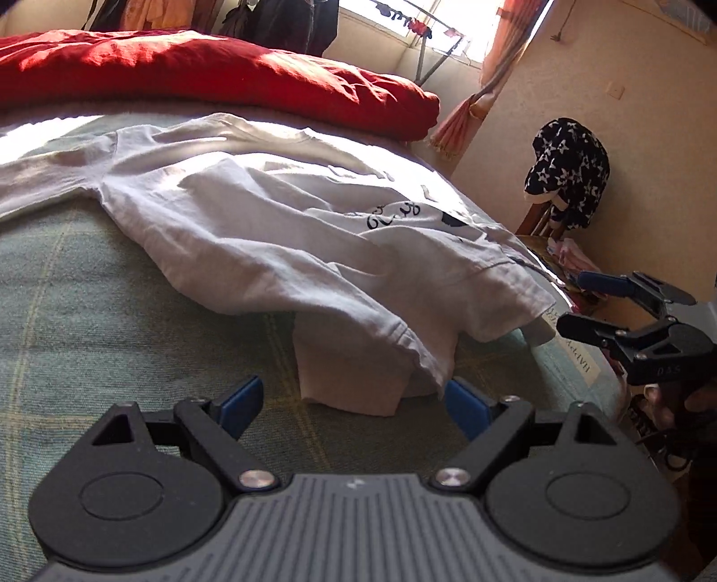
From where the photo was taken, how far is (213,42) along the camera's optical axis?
0.523 metres

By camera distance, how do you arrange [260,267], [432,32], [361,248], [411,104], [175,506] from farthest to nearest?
1. [432,32]
2. [411,104]
3. [361,248]
4. [260,267]
5. [175,506]

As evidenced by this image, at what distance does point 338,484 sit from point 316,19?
2196 mm

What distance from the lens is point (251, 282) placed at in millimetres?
175

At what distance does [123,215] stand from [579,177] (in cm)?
136.6

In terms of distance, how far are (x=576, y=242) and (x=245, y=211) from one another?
1.542 meters

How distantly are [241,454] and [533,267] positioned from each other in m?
0.606

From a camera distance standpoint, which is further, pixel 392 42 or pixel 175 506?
pixel 392 42

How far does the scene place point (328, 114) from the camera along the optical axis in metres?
0.693

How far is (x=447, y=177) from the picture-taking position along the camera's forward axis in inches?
78.26

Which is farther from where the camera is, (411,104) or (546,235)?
(546,235)

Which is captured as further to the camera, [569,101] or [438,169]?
[438,169]

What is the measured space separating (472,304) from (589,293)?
1.072 meters

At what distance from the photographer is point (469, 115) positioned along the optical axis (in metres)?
1.788

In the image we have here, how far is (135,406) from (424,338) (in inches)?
7.52

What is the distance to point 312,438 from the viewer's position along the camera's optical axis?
16.1 centimetres

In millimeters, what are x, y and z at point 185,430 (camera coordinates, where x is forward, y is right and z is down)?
(80, -47, 36)

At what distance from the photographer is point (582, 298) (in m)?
0.990

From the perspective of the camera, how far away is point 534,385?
11.35 inches

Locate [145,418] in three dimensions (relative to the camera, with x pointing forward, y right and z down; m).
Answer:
(0.083, -0.064, 0.035)

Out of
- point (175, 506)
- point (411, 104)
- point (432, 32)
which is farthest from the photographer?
point (432, 32)

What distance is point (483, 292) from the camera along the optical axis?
0.794 feet

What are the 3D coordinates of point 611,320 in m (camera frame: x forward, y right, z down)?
(1.198, 1.173, 0.081)
